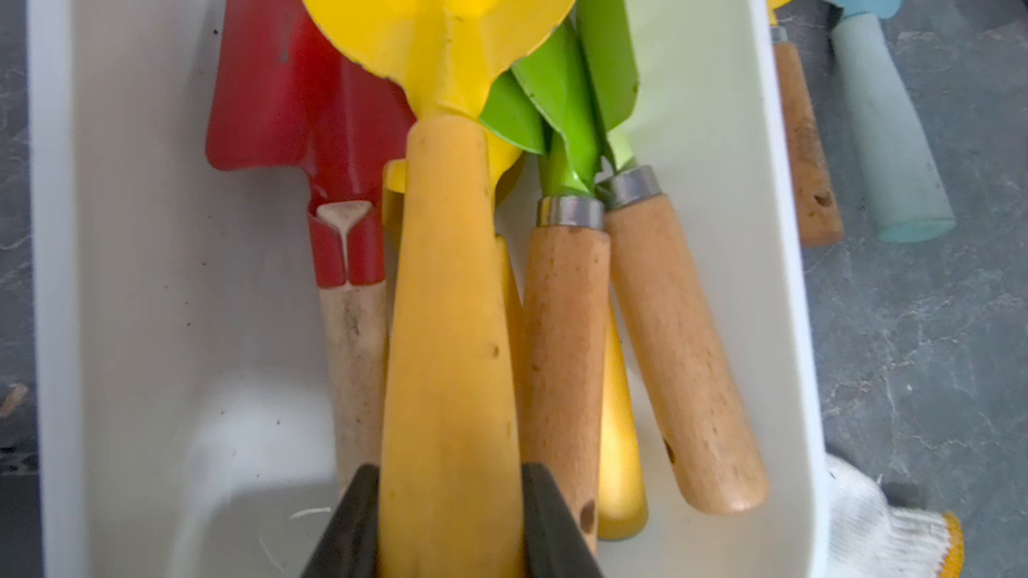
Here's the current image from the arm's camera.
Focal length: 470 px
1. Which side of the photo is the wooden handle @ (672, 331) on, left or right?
right
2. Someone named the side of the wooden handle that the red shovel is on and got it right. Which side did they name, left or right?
left
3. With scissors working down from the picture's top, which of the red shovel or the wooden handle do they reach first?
the red shovel
